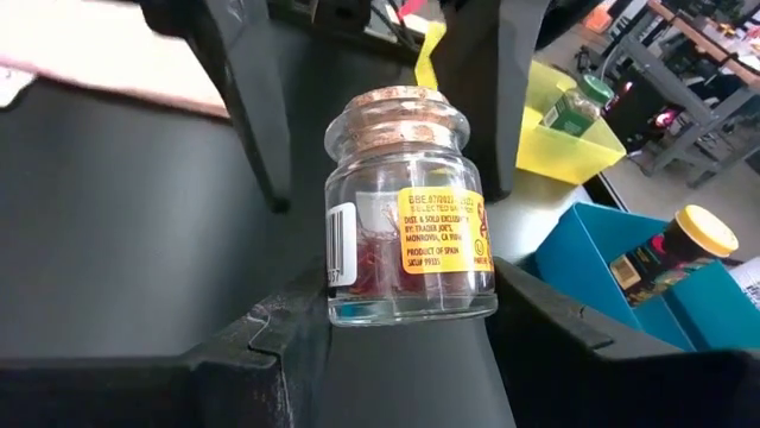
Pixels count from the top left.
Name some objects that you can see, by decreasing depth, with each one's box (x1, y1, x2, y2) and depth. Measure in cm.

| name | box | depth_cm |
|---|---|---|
| gray desk | [609, 4, 760, 188] | 264.5 |
| green spice jar | [542, 75, 614, 137] | 47.8 |
| yellow plastic bin | [517, 62, 626, 184] | 46.6 |
| blue plastic bin | [536, 203, 760, 351] | 39.1 |
| dark bottle yellow cap | [676, 204, 739, 258] | 32.4 |
| gray desk | [0, 81, 589, 428] | 24.5 |

